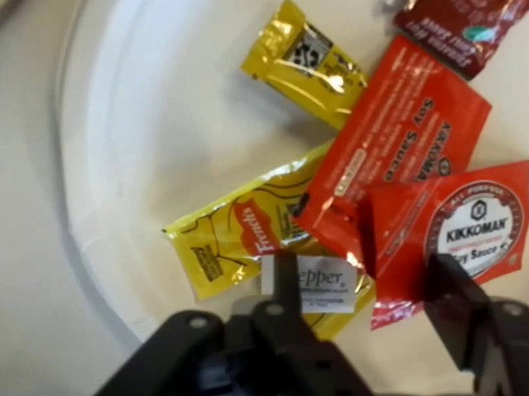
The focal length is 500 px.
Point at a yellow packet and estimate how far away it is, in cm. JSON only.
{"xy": [295, 59], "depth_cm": 16.8}
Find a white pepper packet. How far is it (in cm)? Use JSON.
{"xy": [328, 273], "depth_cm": 19.0}
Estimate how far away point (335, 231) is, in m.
0.15
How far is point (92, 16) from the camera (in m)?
0.16
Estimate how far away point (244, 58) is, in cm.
17.7
